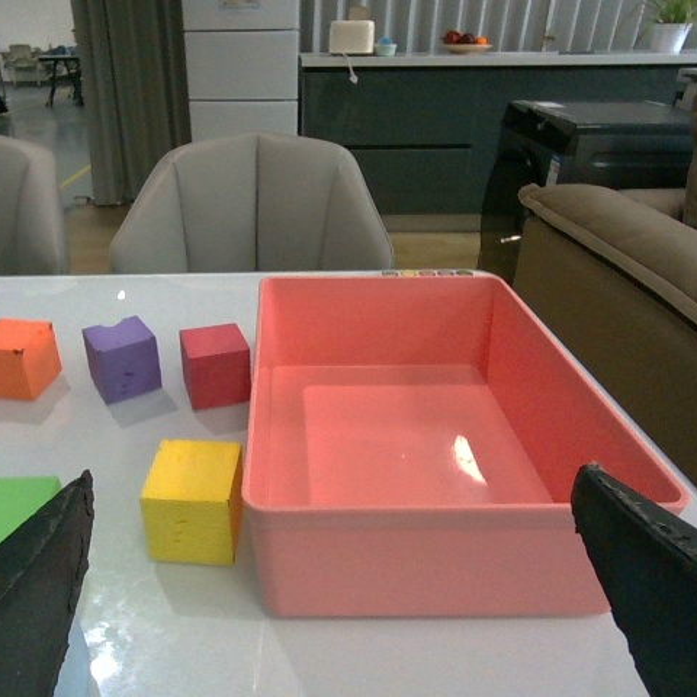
Operator: Distance and direction, both horizontal and vertical, from the gripper's aim to the pink bin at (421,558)?
A. left: 83 mm, up: 197 mm
B. left: 83 mm, down: 197 mm
C. right: 83 mm, down: 197 mm
D. right: 83 mm, up: 197 mm
Robot: C
Operator: If we only count the gripper's forward direction, how far is the pink bin from the fingertips?
A. 153 mm
B. 281 mm
Robot: A
Operator: how far r the fingers from the yellow cube
A. 1615 mm
B. 911 mm
C. 290 mm
D. 514 mm
Robot: C
